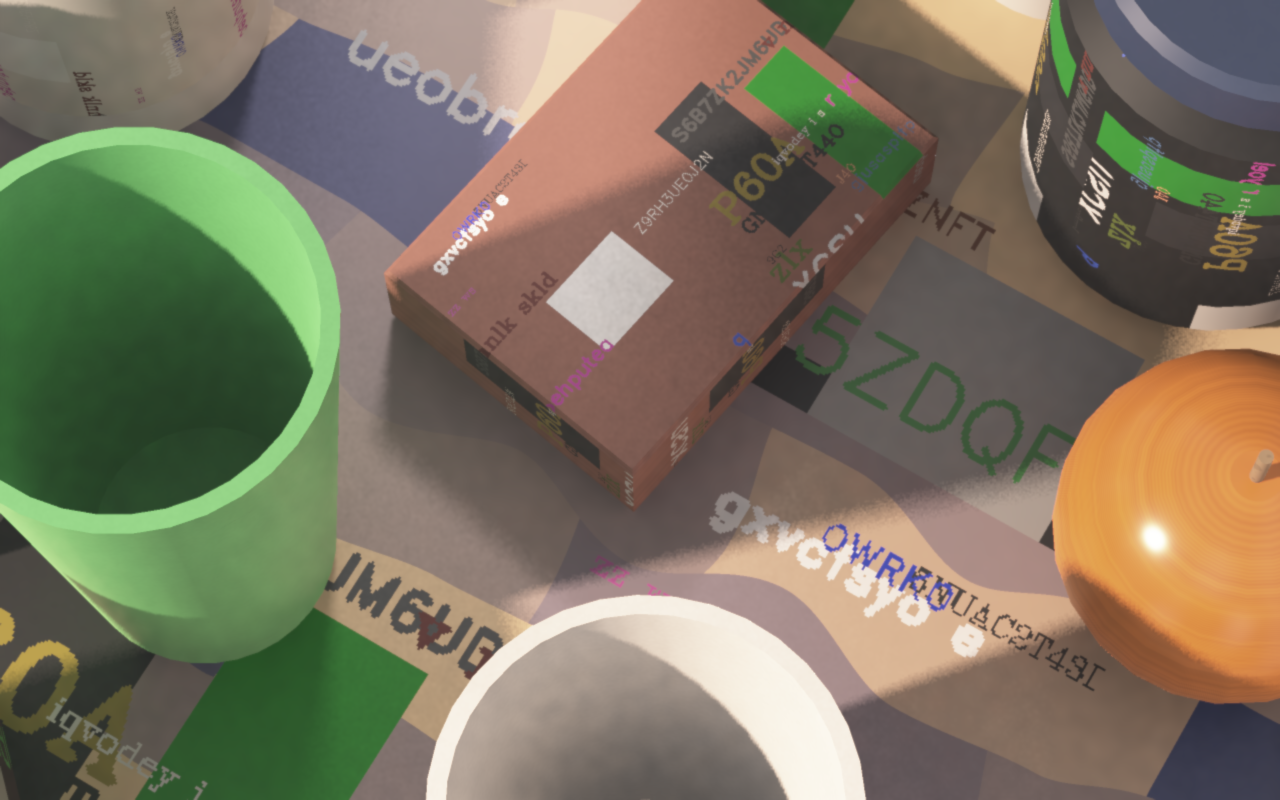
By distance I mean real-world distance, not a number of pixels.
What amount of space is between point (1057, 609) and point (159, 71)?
0.619 feet

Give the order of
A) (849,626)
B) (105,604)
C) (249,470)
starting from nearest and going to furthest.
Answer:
(249,470) → (105,604) → (849,626)

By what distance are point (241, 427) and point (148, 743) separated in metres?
0.059

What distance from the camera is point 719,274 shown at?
0.656m

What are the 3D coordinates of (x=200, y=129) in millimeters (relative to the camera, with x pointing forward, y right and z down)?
(690, -83, -51)

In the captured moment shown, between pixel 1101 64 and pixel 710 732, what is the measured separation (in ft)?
0.417

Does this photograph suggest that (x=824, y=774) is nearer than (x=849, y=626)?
Yes

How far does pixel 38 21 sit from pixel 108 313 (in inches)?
2.22

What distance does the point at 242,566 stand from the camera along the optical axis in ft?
1.939

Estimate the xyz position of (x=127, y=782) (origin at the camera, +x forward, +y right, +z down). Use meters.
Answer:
(0.649, -0.091, 0.068)

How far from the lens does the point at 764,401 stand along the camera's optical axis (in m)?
0.672

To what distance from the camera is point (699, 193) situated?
26.03 inches

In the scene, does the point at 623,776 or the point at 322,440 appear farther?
the point at 623,776

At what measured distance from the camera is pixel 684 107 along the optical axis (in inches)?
26.25

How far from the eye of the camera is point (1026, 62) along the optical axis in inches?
27.31

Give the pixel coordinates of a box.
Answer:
(660, 232)

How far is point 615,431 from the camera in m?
0.646

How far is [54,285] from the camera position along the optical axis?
59.9 cm
